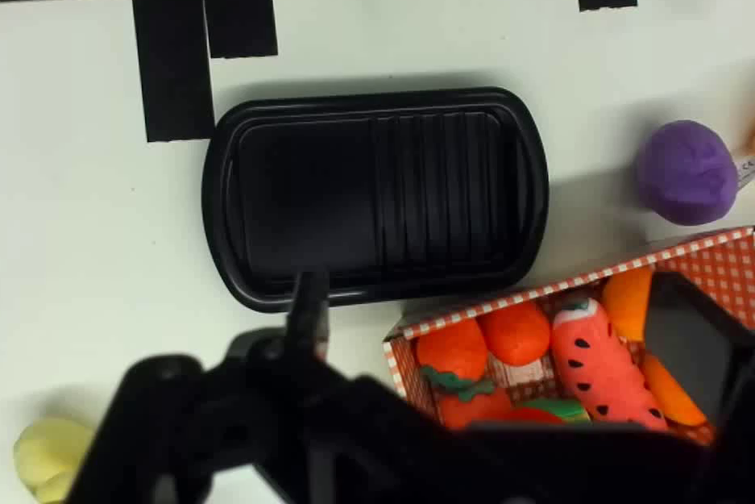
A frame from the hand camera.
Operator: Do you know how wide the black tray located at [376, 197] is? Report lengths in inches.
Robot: around 6 inches
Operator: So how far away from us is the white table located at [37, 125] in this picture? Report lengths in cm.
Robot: around 43 centimeters
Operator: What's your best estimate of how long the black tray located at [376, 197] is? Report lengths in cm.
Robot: around 26 centimeters
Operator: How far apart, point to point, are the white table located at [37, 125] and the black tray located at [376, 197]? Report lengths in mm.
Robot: around 253 millimeters
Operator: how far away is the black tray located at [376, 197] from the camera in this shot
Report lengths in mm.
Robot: around 466 millimeters
